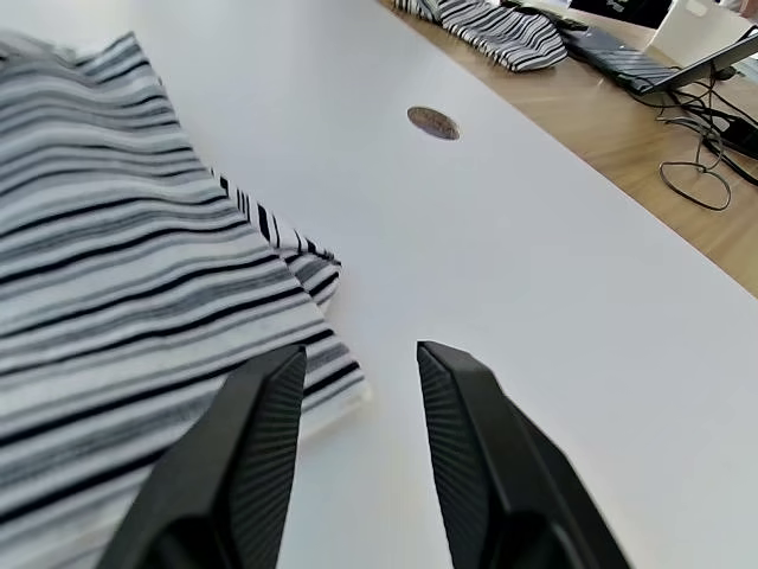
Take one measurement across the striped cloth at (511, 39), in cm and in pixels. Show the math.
True size ≈ 22.2 cm
Edges: (422, 18), (566, 52)
Apparent size = √((566 - 422)² + (52 - 18)²) = 148 px
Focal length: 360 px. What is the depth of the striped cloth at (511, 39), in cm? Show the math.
Distance = focal length · true size / apparent size = 360 · 22.2 / 148 = 54.0 cm
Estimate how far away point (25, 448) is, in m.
0.100
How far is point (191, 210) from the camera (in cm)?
16.4
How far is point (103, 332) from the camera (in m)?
0.124
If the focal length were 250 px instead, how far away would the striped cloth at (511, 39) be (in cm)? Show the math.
Distance = focal length · true size / apparent size = 250 · 22.2 / 148 = 37.5 cm
